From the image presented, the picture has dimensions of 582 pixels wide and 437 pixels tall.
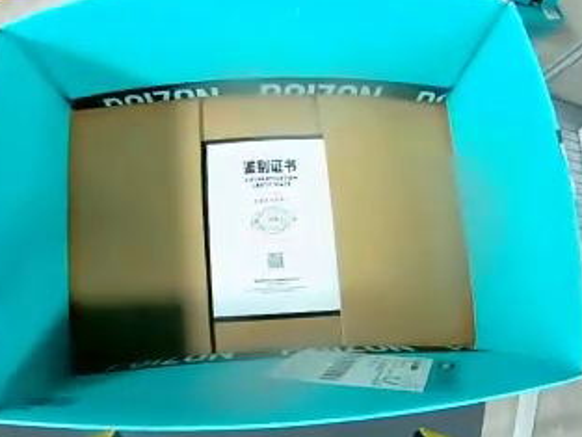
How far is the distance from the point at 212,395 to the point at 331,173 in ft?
0.743

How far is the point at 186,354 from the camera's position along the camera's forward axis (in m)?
0.326

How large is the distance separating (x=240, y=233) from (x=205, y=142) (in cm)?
9.5

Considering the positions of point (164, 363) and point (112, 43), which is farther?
point (164, 363)

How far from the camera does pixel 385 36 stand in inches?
11.67

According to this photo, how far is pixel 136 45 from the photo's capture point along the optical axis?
0.284 meters

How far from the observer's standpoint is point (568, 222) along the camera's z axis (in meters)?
0.222

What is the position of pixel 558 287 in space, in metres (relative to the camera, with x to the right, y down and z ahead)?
(0.192, 0.038, 0.230)

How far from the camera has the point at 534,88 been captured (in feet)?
0.797

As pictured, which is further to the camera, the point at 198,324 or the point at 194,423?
the point at 198,324

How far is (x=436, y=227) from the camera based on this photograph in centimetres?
36.1

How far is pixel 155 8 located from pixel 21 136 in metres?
0.146

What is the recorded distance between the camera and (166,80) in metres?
0.337

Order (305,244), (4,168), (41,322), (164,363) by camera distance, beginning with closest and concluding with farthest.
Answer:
(4,168), (41,322), (164,363), (305,244)

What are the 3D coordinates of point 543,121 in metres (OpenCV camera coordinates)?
(0.184, -0.081, 0.239)

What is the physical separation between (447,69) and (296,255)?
9.04 inches

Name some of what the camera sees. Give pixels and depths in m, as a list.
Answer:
- teal box (19, 194): 0.257 m

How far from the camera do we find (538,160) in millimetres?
250
